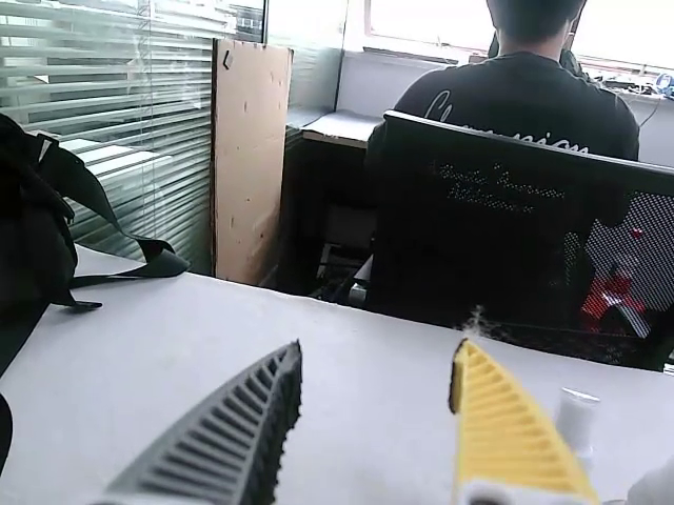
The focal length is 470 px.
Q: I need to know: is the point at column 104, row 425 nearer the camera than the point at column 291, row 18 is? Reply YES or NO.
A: YES
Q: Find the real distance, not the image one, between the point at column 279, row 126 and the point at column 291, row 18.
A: approximately 32.0 centimeters
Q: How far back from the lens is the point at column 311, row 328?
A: approximately 50.0 centimeters
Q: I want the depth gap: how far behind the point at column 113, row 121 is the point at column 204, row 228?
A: approximately 34.7 centimeters
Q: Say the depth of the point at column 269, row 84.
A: approximately 126.4 centimeters
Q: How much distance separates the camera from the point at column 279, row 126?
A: approximately 139.7 centimeters
